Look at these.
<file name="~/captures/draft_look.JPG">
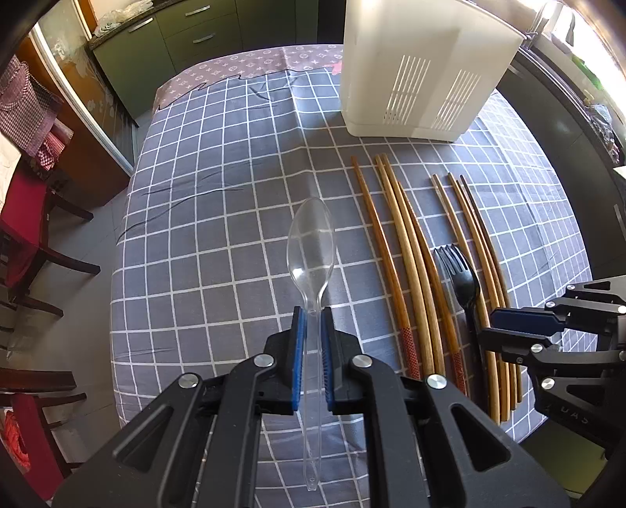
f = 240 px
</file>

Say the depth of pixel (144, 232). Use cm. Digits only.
17.7
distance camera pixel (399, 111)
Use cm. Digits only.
17.3
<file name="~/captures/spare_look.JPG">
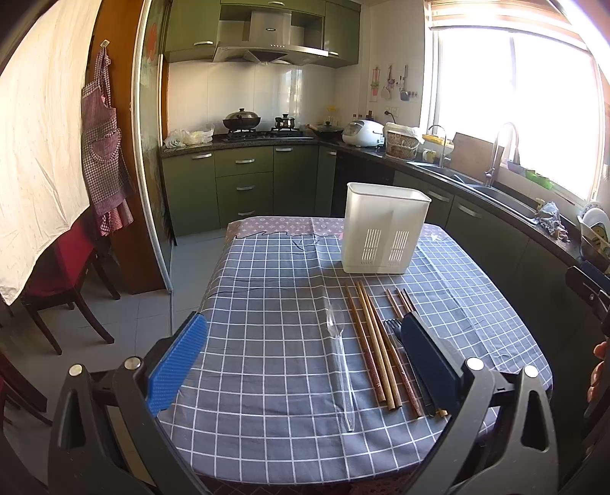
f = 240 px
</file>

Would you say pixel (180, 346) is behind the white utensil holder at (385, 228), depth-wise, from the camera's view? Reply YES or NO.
NO.
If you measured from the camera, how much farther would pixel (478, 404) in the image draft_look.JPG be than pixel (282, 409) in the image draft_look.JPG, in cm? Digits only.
6.6
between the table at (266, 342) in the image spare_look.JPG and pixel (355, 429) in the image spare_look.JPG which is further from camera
table at (266, 342) in the image spare_look.JPG
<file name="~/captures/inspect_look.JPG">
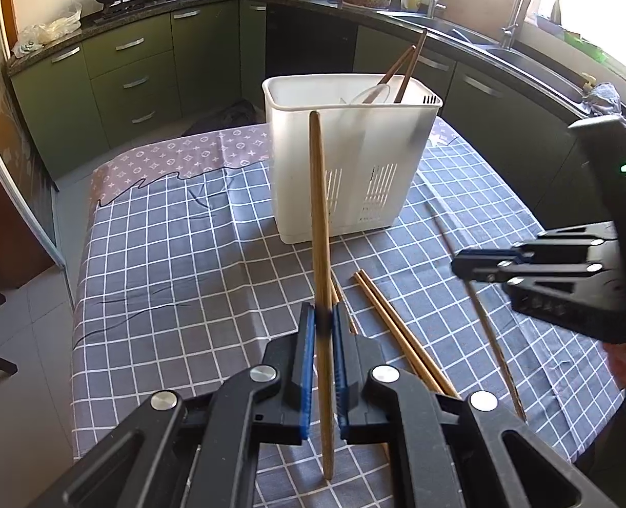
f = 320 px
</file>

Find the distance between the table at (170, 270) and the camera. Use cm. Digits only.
30.1
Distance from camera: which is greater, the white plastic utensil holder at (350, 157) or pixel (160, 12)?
pixel (160, 12)
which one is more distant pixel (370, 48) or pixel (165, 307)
pixel (370, 48)
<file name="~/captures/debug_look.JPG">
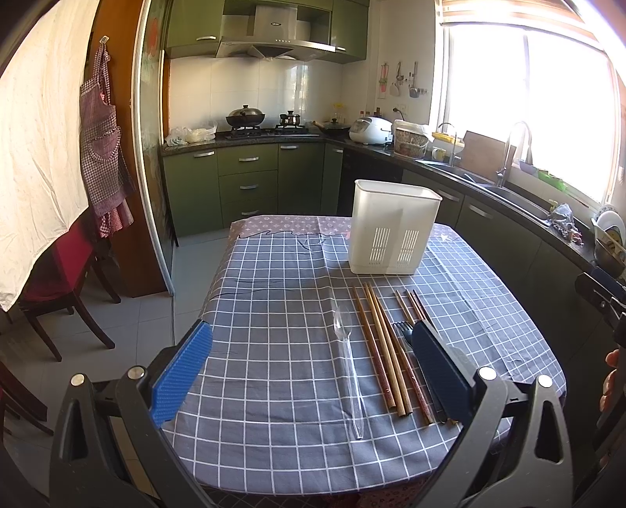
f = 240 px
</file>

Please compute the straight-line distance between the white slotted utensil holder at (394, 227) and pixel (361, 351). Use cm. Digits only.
20.3
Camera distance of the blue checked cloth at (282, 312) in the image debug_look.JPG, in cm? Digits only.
34.5
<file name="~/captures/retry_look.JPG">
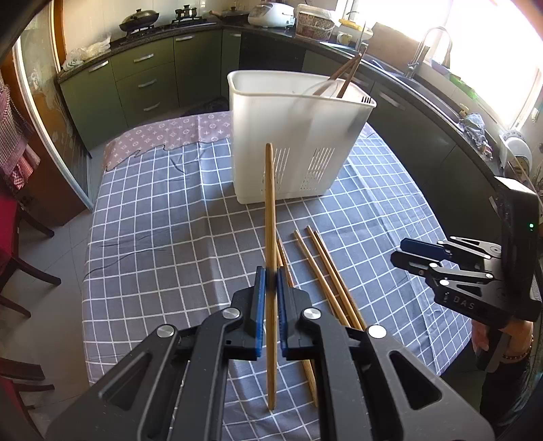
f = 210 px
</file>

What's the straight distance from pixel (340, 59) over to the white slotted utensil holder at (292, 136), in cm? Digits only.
84.8
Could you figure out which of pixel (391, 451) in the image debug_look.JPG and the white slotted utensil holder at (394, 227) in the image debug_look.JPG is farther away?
white slotted utensil holder at (394, 227) in the image debug_look.JPG
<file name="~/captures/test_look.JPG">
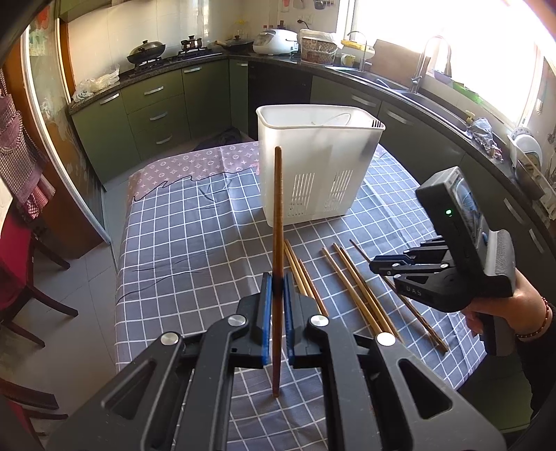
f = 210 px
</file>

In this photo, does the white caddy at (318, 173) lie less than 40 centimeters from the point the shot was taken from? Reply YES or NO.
YES.
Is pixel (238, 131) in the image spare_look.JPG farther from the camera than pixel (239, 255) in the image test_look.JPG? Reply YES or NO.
YES.
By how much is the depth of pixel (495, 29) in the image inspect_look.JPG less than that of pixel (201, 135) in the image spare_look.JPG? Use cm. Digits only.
74.3
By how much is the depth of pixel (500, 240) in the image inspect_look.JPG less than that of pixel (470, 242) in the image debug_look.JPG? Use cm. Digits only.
53.9
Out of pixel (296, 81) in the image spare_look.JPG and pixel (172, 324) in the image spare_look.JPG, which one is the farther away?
pixel (296, 81) in the image spare_look.JPG
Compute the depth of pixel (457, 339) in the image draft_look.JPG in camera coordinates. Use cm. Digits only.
15.3
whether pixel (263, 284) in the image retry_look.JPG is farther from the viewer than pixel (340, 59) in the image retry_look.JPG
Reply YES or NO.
NO.
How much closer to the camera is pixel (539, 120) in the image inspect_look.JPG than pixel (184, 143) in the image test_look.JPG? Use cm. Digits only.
102.4
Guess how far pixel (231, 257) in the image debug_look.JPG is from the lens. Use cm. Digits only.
46.0
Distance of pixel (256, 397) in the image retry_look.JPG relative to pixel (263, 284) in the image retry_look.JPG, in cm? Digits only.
15.8
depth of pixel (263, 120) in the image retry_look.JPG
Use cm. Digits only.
16.5
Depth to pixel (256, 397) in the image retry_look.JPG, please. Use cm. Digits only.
15.8
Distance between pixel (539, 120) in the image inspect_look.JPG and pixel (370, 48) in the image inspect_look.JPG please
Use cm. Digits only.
62.2
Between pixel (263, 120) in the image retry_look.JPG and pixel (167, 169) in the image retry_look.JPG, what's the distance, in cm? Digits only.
20.3
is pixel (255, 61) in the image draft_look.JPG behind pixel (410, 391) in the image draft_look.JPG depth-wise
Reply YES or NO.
YES.
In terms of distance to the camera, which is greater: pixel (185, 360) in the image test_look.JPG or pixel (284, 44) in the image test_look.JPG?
pixel (284, 44) in the image test_look.JPG
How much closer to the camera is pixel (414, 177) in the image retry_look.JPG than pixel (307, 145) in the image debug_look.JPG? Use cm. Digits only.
108.7
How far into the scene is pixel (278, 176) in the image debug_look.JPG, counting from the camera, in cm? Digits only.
185.0
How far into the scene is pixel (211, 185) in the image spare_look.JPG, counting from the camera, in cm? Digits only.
167.4
